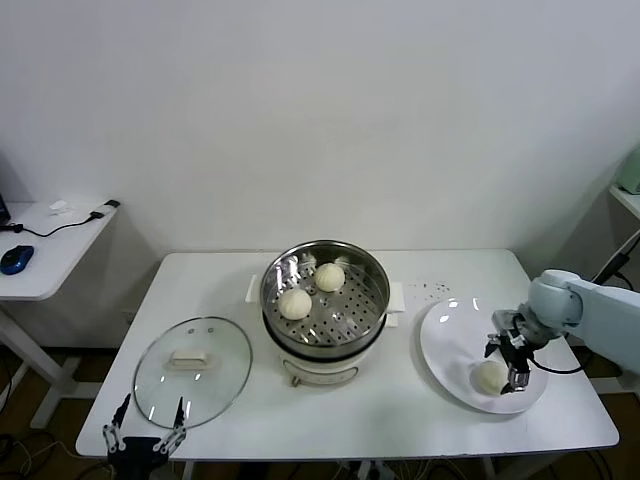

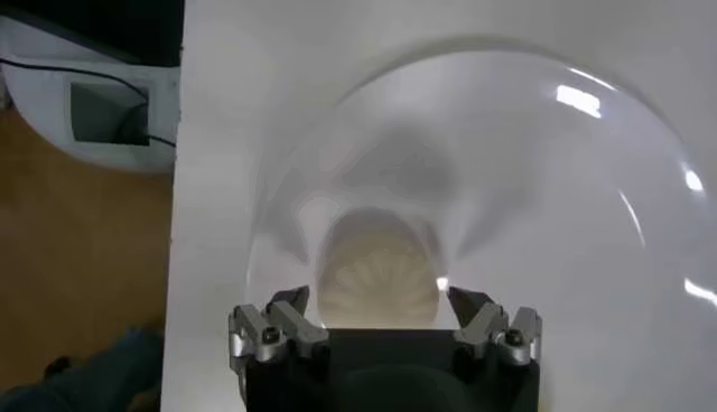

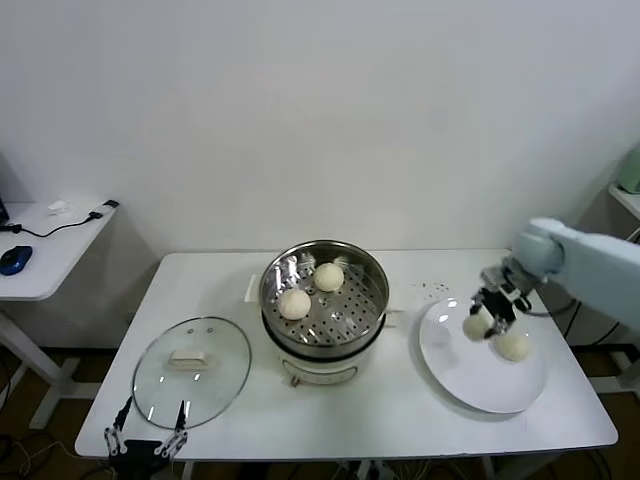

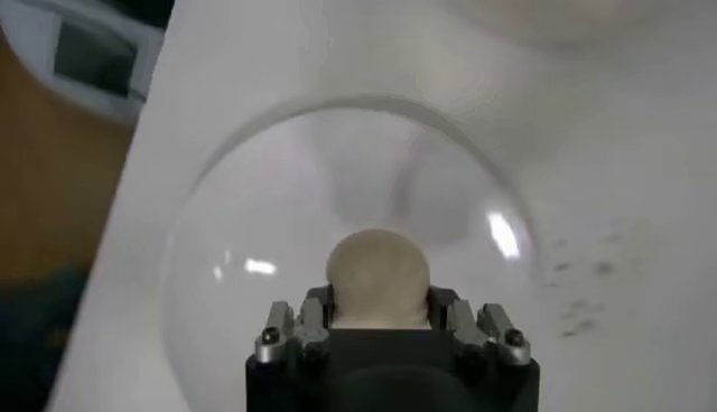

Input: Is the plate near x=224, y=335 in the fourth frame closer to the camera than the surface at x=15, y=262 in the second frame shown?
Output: yes
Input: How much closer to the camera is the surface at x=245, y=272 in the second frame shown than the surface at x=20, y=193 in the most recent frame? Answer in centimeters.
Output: 77.6 cm
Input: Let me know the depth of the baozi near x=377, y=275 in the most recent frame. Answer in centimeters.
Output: approx. 21.9 cm
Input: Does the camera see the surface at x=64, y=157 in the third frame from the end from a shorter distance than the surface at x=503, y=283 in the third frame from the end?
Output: no
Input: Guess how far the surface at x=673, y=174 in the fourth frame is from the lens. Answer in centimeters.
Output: approx. 35.4 cm
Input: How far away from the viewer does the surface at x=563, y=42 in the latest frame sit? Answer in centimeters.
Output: approx. 34.4 cm
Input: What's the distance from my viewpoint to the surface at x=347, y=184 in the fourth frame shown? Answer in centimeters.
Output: approx. 33.1 cm
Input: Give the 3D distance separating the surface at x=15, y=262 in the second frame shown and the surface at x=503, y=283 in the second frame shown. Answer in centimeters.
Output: approx. 134.2 cm
